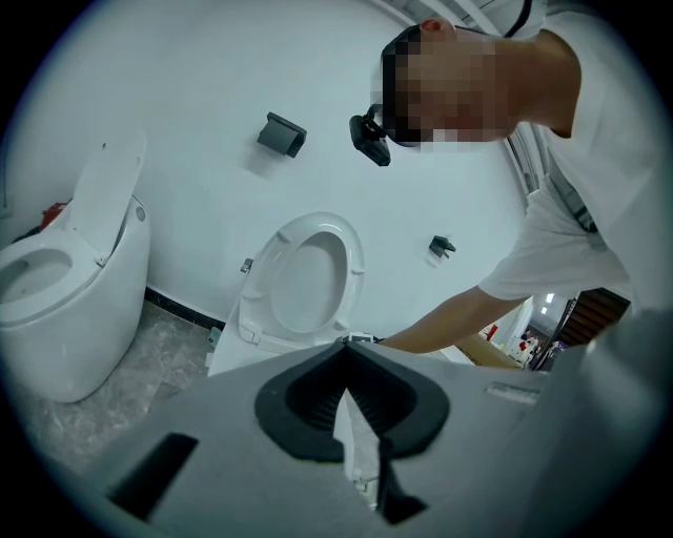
**Question:** From this vantage point, how far off is pixel (341, 130)? Roughly is fine.
**Answer:** about 63 cm

**Question:** Which of the toilet near (300, 285) and pixel (277, 184) is the camera farther from?
**Answer:** pixel (277, 184)

**Question:** camera to pixel (400, 154) distance pls
Roughly is fine.
**Answer:** about 74 cm

**Question:** I'd like the distance from the camera to pixel (449, 205). Roughly is fine.
**Answer:** about 93 cm

**Question:** does the camera sit more than 40 cm from pixel (354, 211)
Answer yes or no.
**Answer:** yes

**Question:** Pixel (290, 191) or pixel (260, 327): which one is nearer the camera?
**Answer:** pixel (260, 327)

**Question:** How much is the distance from the toilet near (300, 285) to pixel (341, 130)? Roughly is fine.
**Answer:** about 74 cm

